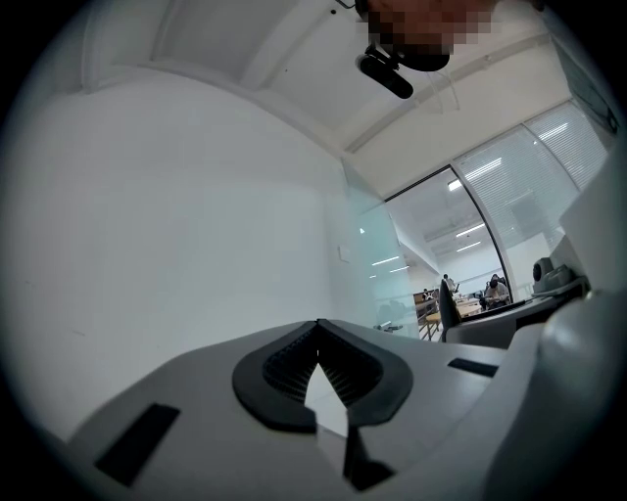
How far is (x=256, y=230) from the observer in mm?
543

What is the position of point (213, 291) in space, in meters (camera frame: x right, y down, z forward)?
(-0.300, 0.123, 0.380)

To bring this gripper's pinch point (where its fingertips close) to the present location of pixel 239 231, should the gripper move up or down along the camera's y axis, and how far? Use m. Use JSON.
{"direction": "up", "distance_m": 0.119}

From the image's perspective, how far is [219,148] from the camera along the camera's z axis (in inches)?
20.98

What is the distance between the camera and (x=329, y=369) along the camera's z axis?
3.35 inches

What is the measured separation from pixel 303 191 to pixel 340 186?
48.8cm

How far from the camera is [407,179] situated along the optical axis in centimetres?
150.6

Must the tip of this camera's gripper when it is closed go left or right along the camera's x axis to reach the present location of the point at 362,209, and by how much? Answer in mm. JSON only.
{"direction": "right", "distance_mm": 354}

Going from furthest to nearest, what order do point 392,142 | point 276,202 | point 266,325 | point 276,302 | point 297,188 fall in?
1. point 392,142
2. point 297,188
3. point 276,202
4. point 276,302
5. point 266,325

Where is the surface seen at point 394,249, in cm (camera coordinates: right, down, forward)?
(75.4, -0.6, 130.3)

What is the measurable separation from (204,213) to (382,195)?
1895mm

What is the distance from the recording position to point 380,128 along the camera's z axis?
5.881 feet

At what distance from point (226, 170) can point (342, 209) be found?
76.6cm

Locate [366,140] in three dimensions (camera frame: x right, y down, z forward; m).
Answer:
(0.847, -1.775, 2.006)

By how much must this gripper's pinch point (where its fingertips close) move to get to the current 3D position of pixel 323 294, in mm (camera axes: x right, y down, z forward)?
(34, 150, 548)

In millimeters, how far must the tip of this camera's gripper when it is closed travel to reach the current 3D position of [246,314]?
411

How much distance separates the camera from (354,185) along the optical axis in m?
1.098

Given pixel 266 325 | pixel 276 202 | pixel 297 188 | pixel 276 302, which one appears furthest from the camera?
pixel 297 188

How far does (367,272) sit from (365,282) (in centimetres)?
8.4

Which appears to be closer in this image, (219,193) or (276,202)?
(219,193)

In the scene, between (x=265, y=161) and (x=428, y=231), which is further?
(x=428, y=231)

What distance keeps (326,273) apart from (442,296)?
1.996 ft

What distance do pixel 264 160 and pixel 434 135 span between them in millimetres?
2055

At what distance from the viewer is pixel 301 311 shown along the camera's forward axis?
21.65 inches

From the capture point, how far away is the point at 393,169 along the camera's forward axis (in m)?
1.659

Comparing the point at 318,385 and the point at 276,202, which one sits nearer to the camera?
the point at 318,385

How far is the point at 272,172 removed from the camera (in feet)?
2.304
